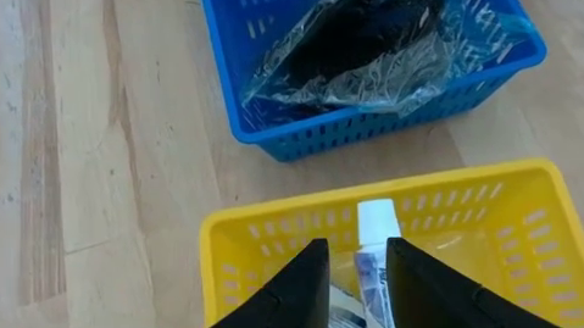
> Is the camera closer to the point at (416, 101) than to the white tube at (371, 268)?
no
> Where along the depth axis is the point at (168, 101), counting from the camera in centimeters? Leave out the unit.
26.2
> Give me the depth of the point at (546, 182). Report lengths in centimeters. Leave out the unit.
15.5
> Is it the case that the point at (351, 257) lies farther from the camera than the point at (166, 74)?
no
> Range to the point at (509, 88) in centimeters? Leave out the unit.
23.7
